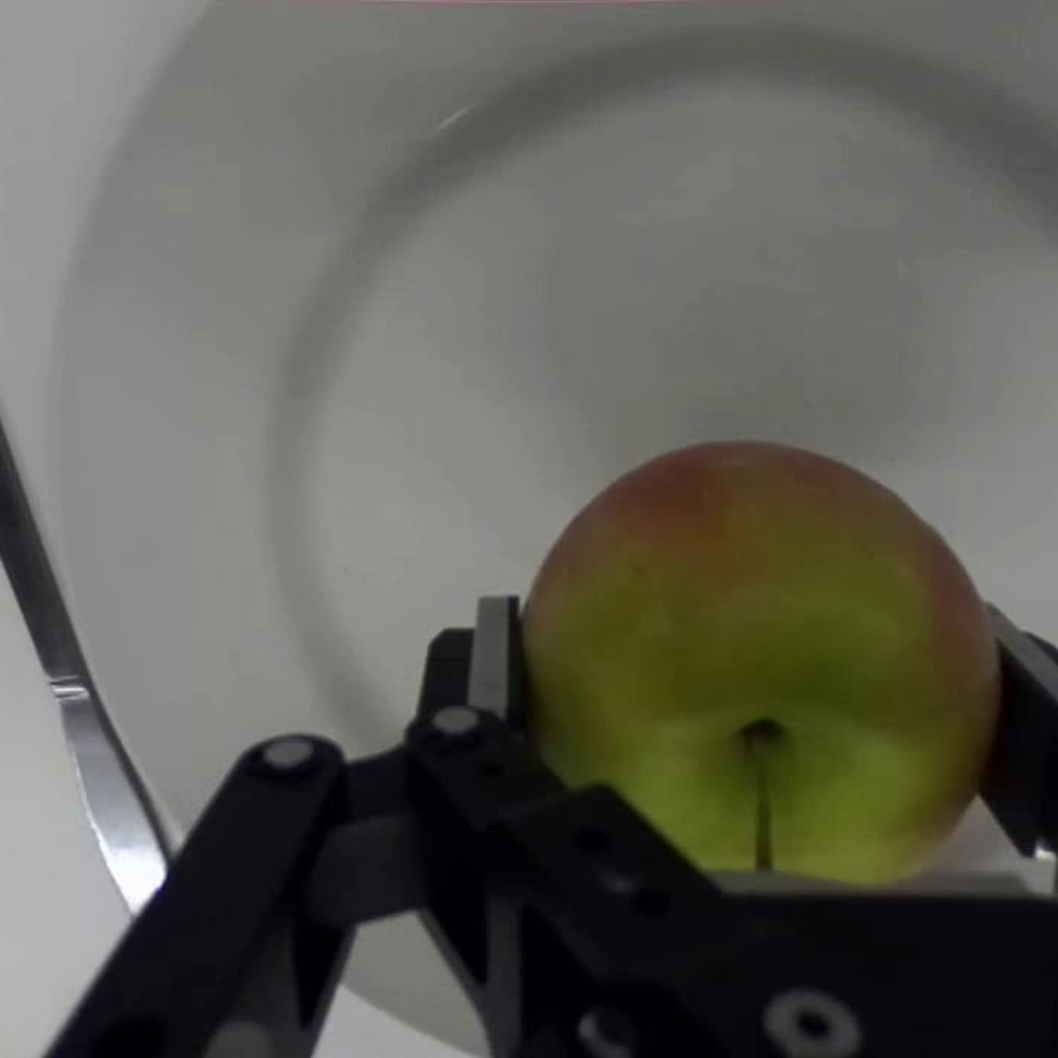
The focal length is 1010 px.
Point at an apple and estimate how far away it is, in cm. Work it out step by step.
Location: (766, 587)
Endpoints: (564, 531), (974, 794)
Size in pixels = sqrt((974 - 564)^2 + (794 - 531)^2) = 487 px
Physical size: about 6.8 cm
Depth = focal length * physical size / size in pixels = 1010 * 6.8 / 487 = 14.1 cm
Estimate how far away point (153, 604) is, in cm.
20.8
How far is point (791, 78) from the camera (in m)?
0.174
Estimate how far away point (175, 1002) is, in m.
0.080
